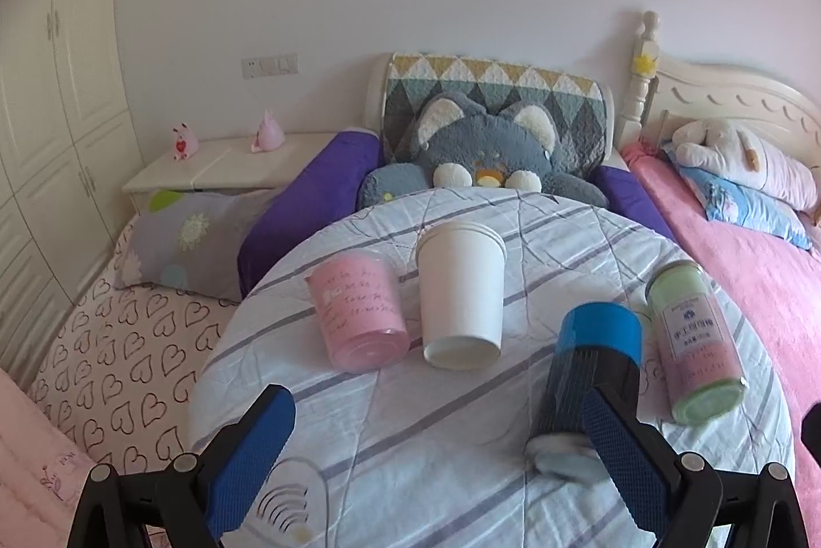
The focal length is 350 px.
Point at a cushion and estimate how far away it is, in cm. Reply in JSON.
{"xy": [188, 236], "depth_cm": 82.4}
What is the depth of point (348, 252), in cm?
24.4
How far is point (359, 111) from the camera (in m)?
1.130
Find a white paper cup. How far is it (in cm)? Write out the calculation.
Pixel: (461, 259)
Edge pixels: (461, 221), (461, 370)
Apparent size = 370 - 221 = 149 px
True size ≈ 11.0 cm
Depth = focal length * true size / apparent size = 350 * 11.0 / 149 = 25.8 cm
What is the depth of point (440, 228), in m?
0.266
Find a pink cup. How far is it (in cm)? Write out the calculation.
Pixel: (356, 285)
Edge pixels: (344, 252), (378, 368)
Apparent size = sqrt((378 - 344)^2 + (368 - 252)^2) = 121 px
True size ≈ 8.5 cm
Depth = focal length * true size / apparent size = 350 * 8.5 / 121 = 24.6 cm
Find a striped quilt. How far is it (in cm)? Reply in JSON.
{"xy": [401, 520], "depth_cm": 17.1}
